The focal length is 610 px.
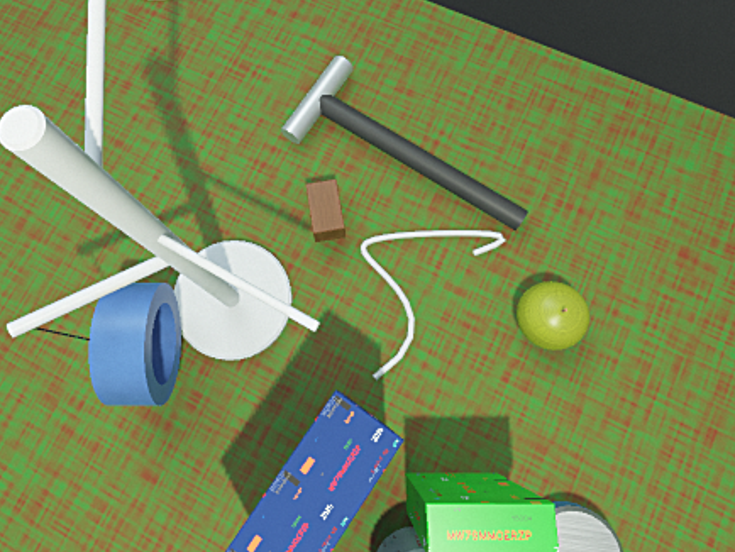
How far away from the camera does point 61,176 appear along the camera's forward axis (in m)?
0.250

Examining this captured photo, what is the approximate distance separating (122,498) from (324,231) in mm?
342

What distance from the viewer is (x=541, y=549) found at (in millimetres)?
452

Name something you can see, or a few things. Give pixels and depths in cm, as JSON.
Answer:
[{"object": "hammer", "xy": [393, 144], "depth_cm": 66.9}]

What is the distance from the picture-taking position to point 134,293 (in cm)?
52.9

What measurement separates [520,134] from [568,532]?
0.408 m

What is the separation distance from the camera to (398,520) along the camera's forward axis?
2.036ft

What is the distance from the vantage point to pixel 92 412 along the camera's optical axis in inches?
24.79

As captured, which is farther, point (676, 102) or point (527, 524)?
point (676, 102)

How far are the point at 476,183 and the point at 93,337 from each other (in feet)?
1.358

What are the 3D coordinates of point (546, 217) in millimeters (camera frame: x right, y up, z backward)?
(193, 65, -684)

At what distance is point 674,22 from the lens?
0.817 meters

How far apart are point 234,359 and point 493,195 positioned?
12.84 inches

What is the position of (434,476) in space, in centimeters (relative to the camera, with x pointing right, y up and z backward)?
(6.2, -18.9, -60.3)

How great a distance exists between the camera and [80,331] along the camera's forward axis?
64.5 cm

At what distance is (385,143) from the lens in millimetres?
671
